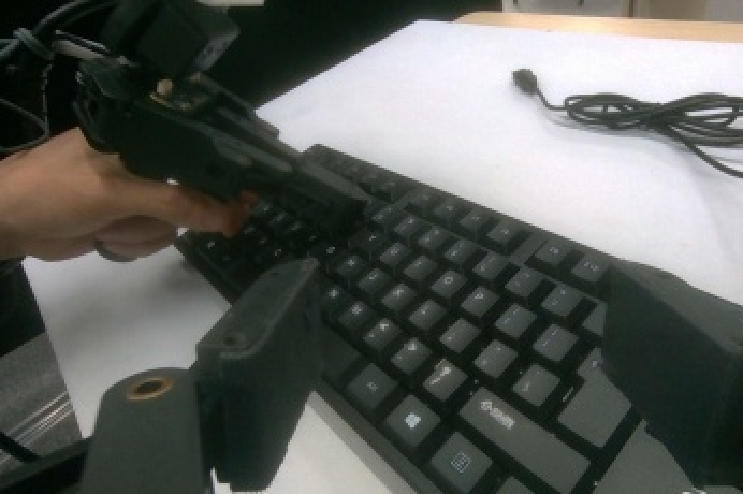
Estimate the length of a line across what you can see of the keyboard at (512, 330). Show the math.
Physical size ≈ 12.6 cm
Opposite edges: (383, 456), (596, 250)
Apparent size = √((596 - 383)² + (456 - 250)²) = 296 px
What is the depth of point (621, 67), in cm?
38.1
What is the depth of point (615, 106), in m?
0.32
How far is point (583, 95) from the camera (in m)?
0.34
